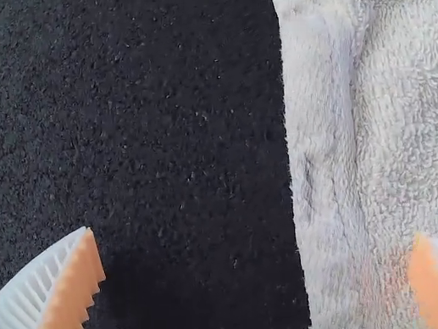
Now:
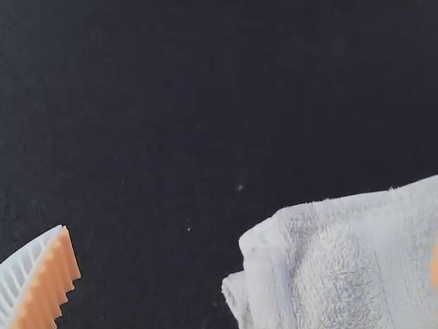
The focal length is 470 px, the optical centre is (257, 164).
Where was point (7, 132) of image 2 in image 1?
out of view
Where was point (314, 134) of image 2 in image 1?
out of view
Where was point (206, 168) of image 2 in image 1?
out of view
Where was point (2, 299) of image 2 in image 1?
on the gripper
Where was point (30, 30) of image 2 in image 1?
out of view
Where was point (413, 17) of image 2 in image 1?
out of view
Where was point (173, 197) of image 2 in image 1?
out of view
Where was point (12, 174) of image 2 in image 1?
out of view
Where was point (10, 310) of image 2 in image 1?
on the gripper
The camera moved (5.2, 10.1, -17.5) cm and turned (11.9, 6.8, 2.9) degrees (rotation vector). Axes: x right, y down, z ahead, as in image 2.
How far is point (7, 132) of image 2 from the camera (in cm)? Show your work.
Same point in image 1: out of view, so can't triangulate
Estimated depth ≈ 25.2 cm
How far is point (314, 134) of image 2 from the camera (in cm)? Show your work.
Same point in image 1: out of view, so can't triangulate
Estimated depth ≈ 27.2 cm
